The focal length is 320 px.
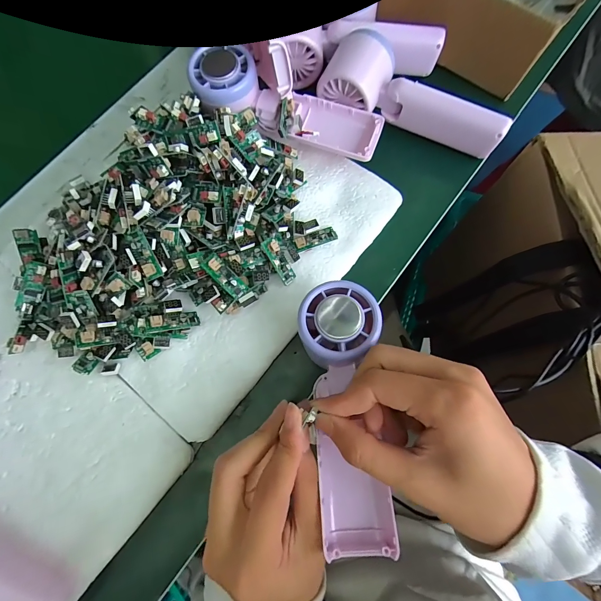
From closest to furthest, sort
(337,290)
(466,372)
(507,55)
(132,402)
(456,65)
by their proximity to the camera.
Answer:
(466,372)
(337,290)
(132,402)
(507,55)
(456,65)

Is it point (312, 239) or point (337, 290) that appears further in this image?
point (312, 239)

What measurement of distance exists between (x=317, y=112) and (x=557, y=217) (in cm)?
23.6

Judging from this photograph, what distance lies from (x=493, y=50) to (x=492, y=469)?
0.347 metres

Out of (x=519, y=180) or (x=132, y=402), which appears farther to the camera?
(x=519, y=180)

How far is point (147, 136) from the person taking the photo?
0.842 feet

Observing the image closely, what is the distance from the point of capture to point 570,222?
276 millimetres

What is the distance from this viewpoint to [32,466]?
0.236 meters

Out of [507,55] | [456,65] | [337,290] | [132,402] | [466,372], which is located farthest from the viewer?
[456,65]

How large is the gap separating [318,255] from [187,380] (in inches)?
5.73

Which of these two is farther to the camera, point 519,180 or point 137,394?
point 519,180

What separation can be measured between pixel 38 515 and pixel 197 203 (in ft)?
0.825

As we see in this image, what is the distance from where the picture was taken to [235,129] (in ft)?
0.840

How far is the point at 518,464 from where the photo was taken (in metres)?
0.158

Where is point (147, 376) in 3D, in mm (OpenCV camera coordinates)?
(-120, 60, 251)

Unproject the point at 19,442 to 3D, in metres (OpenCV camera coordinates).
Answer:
(-0.211, 0.107, 0.240)

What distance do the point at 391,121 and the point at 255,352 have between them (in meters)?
0.245

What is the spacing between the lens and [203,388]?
0.810 ft

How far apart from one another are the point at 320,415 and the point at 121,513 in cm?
16.4

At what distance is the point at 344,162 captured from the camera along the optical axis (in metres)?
0.294

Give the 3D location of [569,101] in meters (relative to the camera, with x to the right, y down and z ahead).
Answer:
(0.563, -0.417, 0.669)

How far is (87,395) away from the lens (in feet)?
0.809

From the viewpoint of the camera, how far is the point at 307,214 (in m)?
0.283
